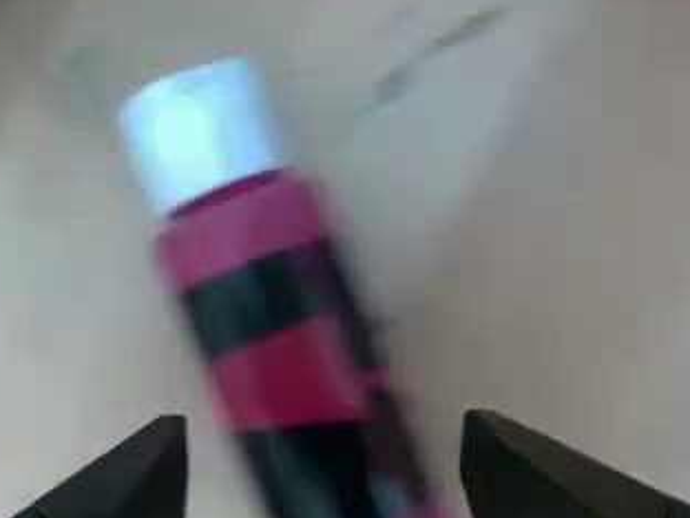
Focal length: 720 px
Where along the depth axis is point column 668, row 40, counting from the camera? (Unit: mm) Answer in JSON.
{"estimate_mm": 155}
Length of the straight line joining the red paint bottle @ column 281, row 384 and the white cap @ column 200, row 127? (Unit: mm) Answer in JSON.
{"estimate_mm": 50}
How far apart are point column 164, row 182 and point column 71, row 74 in real space, point to point? (Unit: mm) Answer in JSON.
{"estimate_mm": 40}
